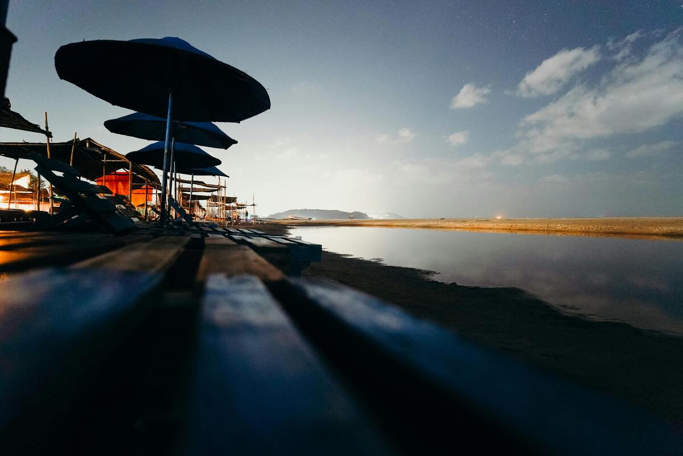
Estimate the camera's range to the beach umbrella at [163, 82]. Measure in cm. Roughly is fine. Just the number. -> 358
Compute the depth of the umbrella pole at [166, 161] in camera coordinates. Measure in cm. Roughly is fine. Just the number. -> 359
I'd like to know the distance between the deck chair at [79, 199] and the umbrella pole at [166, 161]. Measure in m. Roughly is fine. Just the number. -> 1.27
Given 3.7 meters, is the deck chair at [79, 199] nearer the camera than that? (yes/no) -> Yes
